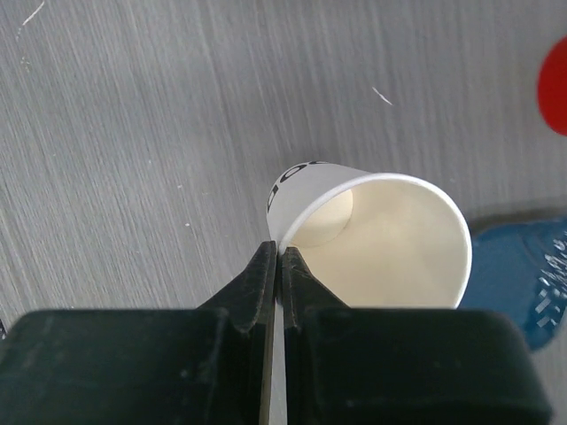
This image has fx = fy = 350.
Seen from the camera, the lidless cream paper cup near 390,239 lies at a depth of 7.6 in.
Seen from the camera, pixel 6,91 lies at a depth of 10.6 in.
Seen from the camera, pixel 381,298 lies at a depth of 7.1 in.
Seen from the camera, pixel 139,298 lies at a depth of 12.4 in.
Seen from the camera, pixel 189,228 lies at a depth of 12.3 in.
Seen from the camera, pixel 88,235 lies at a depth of 11.8 in.
